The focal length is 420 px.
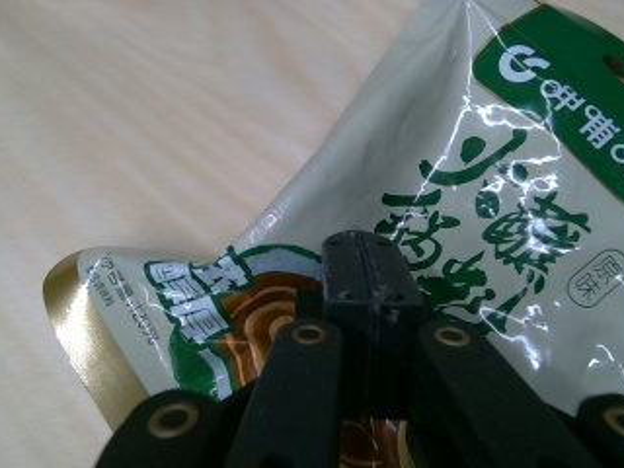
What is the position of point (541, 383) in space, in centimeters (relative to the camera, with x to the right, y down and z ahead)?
(4.9, 3.2, 9.0)

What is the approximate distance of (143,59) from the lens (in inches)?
5.90

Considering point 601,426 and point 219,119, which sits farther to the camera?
point 219,119

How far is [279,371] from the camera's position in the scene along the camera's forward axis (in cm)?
6.2

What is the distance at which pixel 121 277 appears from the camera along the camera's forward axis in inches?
4.08

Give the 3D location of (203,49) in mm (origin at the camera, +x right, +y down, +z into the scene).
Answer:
(-38, -65, 149)

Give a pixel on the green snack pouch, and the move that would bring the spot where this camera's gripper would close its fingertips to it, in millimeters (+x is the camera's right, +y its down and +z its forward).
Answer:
[523, 195], offset (42, -18, -11)

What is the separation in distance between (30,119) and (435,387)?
157 millimetres

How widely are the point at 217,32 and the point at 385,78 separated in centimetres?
6.6

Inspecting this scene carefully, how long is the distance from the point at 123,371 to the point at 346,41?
0.122m

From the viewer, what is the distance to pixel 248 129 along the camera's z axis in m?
0.138

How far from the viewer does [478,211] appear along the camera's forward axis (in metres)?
0.103

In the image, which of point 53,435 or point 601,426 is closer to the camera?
point 601,426

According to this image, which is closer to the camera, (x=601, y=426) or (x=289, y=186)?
(x=601, y=426)

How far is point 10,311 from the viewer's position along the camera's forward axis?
12.6 cm

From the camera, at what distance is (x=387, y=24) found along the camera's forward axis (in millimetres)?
146

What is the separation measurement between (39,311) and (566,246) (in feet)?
0.472

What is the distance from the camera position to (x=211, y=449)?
53 mm
